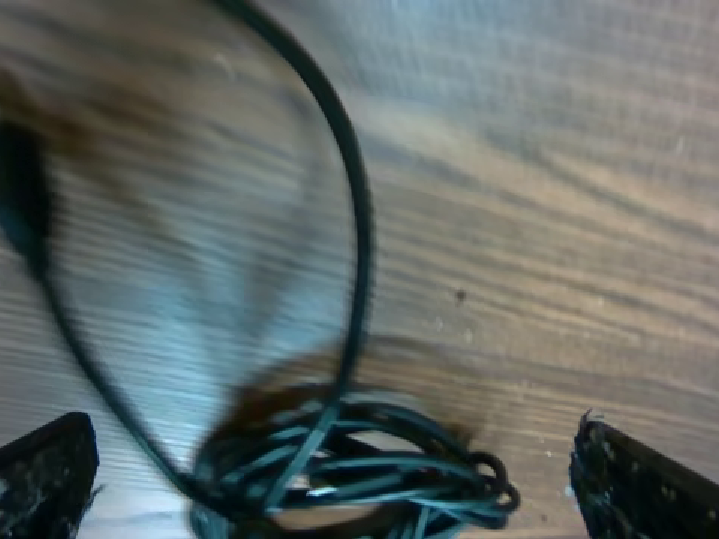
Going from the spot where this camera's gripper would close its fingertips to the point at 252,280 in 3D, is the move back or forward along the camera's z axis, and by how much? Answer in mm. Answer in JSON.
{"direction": "forward", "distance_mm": 55}

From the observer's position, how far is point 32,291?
140 mm

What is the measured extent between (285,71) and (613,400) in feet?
0.584

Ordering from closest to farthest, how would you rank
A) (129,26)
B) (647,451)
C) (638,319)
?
(647,451) < (129,26) < (638,319)

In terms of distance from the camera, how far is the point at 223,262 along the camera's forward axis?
0.146 metres

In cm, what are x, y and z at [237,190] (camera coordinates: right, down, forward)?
(-3.5, -2.2, 13.7)

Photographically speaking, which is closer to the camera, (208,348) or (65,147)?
(65,147)

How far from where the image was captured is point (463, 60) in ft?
0.426

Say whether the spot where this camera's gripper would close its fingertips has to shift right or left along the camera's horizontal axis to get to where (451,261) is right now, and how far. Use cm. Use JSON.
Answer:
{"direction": "right", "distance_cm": 3.4}

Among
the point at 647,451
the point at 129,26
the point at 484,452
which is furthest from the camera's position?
the point at 484,452

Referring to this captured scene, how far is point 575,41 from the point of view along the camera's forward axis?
0.132 meters

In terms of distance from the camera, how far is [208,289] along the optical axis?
5.87 inches

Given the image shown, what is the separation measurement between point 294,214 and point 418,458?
10.2 cm

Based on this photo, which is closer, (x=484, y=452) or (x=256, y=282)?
(x=256, y=282)

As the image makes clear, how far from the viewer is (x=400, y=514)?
20.4cm

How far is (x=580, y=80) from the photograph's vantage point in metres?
0.137

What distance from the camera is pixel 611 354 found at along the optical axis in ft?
0.618

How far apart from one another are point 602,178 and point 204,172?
12.0 centimetres

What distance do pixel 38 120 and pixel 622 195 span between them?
17.0 cm

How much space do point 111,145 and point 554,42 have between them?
121mm

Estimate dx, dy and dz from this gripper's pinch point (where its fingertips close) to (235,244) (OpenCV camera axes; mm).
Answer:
(-32, -41, 49)

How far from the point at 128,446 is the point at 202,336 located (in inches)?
2.24

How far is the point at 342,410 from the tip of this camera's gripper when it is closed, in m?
0.084

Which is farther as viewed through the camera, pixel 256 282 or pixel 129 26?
pixel 256 282

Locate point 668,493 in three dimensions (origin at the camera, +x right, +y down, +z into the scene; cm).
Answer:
(4.4, 3.2, 7.1)

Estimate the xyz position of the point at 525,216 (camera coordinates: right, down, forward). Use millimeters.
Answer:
(52, -17, 155)

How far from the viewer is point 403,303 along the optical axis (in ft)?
0.533
